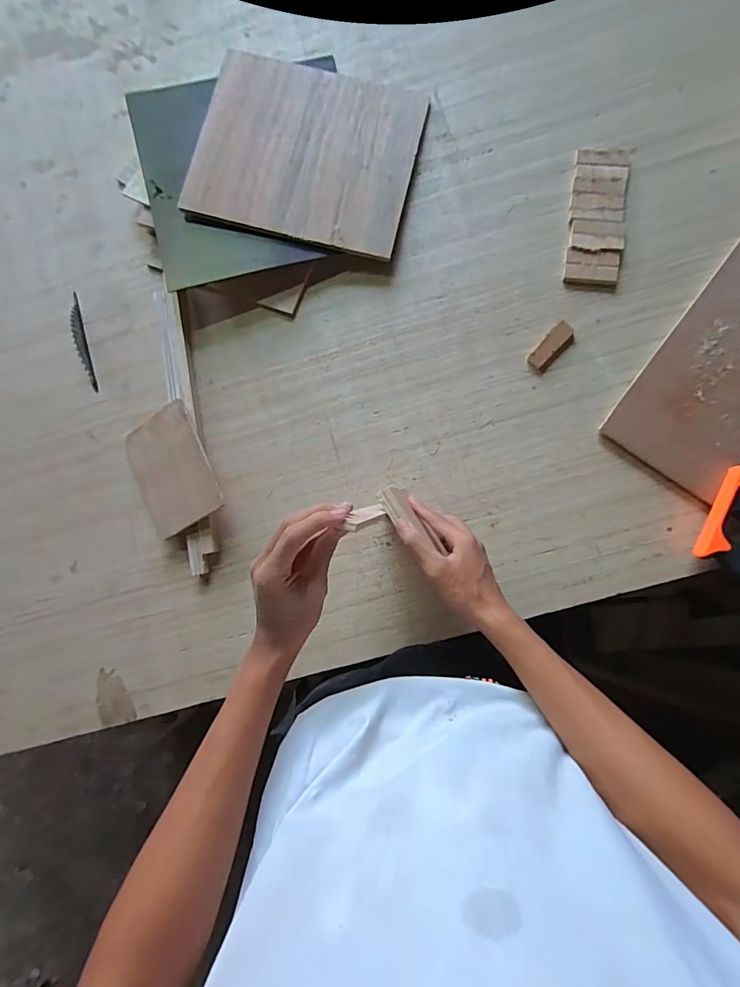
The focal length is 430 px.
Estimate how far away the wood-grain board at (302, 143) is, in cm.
59.6
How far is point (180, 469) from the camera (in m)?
0.58
